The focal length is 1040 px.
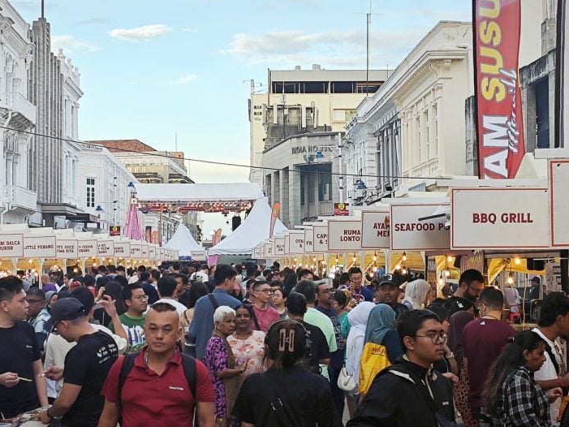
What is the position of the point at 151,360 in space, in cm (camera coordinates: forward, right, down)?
(555, -71, 79)

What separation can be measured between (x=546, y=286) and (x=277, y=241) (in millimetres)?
18538

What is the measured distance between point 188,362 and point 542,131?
23.9 meters

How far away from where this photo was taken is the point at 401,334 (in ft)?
17.4

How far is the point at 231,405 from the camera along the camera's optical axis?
26.2 feet

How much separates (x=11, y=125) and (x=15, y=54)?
3780 millimetres

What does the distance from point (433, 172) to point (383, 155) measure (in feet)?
42.3

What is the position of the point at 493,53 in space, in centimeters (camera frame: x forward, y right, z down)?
(1517, 305, -233)

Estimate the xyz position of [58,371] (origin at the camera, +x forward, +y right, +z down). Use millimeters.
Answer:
(7525, -1643, 1149)

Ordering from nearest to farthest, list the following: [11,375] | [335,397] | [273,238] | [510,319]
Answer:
[11,375], [335,397], [510,319], [273,238]

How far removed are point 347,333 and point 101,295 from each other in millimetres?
2913

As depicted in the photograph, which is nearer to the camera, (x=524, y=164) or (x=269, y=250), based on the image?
(x=524, y=164)

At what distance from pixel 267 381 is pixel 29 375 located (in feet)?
8.29

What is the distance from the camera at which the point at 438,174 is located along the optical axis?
38617mm

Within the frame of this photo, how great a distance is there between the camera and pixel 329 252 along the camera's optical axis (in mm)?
19953

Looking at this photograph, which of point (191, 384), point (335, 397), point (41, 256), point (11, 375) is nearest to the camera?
point (191, 384)

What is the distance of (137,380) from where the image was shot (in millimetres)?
5502

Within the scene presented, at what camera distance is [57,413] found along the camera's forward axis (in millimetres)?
6310

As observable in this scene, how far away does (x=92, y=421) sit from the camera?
6336 mm

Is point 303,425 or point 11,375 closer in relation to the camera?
point 303,425

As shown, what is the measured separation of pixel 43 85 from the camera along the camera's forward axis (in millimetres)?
55220

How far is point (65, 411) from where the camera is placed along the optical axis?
20.7ft

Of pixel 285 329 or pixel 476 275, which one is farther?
pixel 476 275
